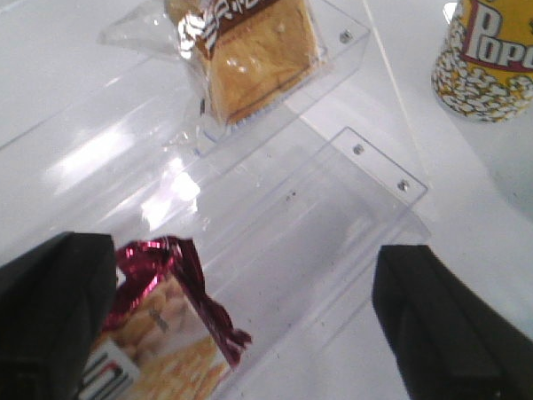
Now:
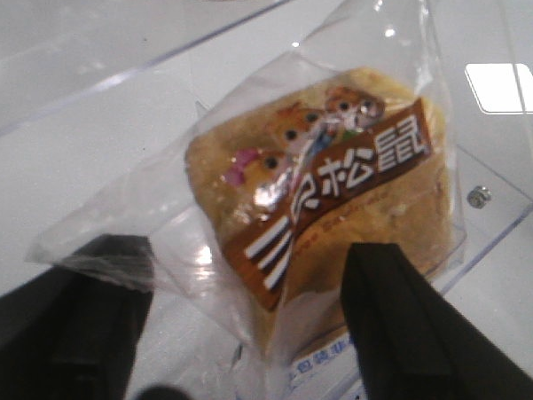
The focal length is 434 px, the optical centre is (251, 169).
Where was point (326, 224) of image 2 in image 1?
[239, 31]
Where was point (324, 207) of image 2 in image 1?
[235, 20]
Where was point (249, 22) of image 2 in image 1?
out of view
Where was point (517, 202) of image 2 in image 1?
[416, 74]
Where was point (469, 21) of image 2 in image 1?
out of view
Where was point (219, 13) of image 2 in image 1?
out of view
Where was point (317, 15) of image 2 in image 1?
out of view
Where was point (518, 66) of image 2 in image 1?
out of view
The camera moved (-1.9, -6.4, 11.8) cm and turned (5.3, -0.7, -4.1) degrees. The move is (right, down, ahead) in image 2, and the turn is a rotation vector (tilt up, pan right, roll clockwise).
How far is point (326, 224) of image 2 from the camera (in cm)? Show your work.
Match in image 1: (239, 31)
Lens distortion: small
Without the rotation = (239, 31) rotated by (-5.3, 0.7, 4.1) degrees = (253, 74)
Disparity in y = 74 - 224 = -150 px
Pixels from centre = 74 - 169 = -95 px
Depth = (focal length * move down - pixels from centre * move ahead) / disparity = (434 * (-6.4) - (-95) * 11.8) / (-150) = (-2777.6 - (-1121)) / (-150) = -1656.6 / (-150) = 11.0 cm
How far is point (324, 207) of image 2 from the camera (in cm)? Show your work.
Match in image 1: (235, 20)
Lens distortion: small
Without the rotation = (235, 20) rotated by (-5.3, 0.7, 4.1) degrees = (250, 63)
Disparity in y = 63 - 207 = -144 px
Pixels from centre = 63 - 169 = -106 px
Depth = (focal length * move down - pixels from centre * move ahead) / disparity = (434 * (-6.4) - (-106) * 11.8) / (-144) = (-2777.6 - (-1250.8)) / (-144) = -1526.8 / (-144) = 10.6 cm
